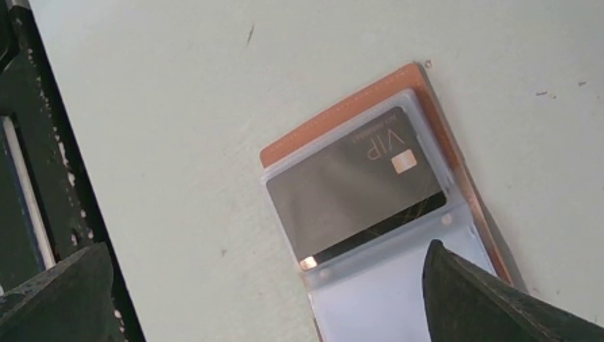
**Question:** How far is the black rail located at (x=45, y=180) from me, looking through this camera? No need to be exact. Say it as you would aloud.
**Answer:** forty-five centimetres

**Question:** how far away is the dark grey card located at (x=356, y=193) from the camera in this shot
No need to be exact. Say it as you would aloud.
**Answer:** thirty centimetres

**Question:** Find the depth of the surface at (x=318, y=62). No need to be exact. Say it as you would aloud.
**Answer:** thirty-three centimetres

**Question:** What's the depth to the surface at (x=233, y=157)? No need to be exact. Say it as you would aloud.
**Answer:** thirty-six centimetres

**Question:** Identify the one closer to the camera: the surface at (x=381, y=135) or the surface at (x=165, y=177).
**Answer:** the surface at (x=381, y=135)

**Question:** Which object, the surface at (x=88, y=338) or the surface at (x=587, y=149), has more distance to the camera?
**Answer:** the surface at (x=587, y=149)

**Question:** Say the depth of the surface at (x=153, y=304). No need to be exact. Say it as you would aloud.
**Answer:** thirty-eight centimetres

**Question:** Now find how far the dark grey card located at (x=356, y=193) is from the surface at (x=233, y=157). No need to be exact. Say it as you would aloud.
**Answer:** nine centimetres

